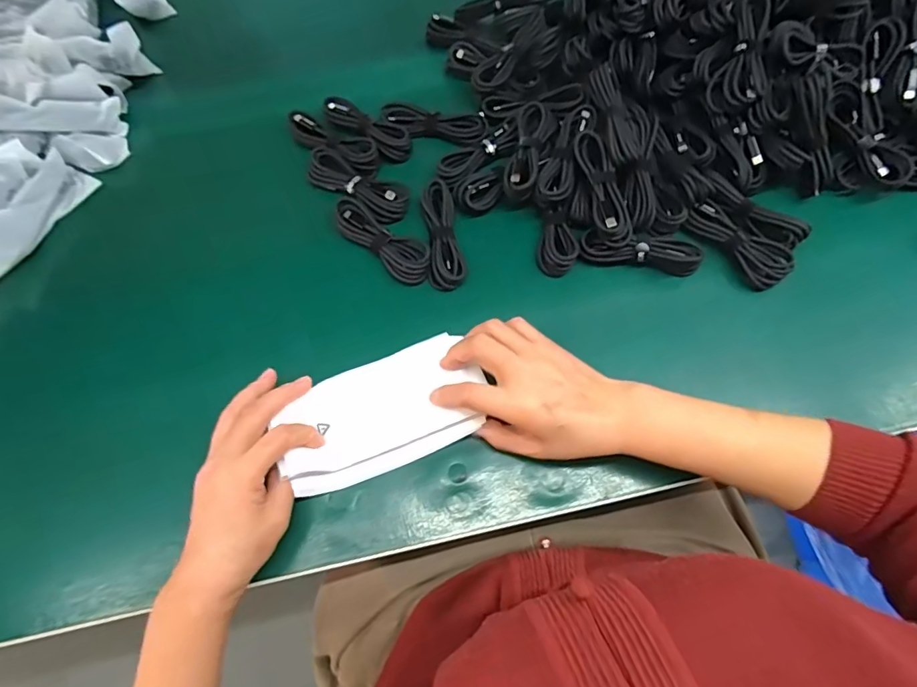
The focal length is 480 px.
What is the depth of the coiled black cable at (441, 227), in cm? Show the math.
Edges: (437, 178), (449, 291)
Physical size ≈ 10.6 cm
Size in pixels = √((449 − 437)² + (291 − 178)²) = 114 px
Distance from the camera = focal length × physical size / size in pixels = 480 × 10.6 / 114 = 44.6 cm
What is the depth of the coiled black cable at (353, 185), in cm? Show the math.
Edges: (309, 161), (406, 212)
Physical size ≈ 10.8 cm
Size in pixels = √((406 − 309)² + (212 − 161)²) = 110 px
Distance from the camera = focal length × physical size / size in pixels = 480 × 10.8 / 110 = 47.1 cm
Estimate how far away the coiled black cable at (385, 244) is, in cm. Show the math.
Edges: (335, 212), (427, 273)
Physical size ≈ 10.4 cm
Size in pixels = √((427 − 335)² + (273 − 212)²) = 110 px
Distance from the camera = focal length × physical size / size in pixels = 480 × 10.4 / 110 = 45.4 cm
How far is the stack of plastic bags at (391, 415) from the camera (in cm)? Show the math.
Edges: (278, 465), (487, 381)
Physical size ≈ 18.0 cm
Size in pixels = √((487 − 278)² + (465 − 381)²) = 225 px
Distance from the camera = focal length × physical size / size in pixels = 480 × 18.0 / 225 = 38.4 cm
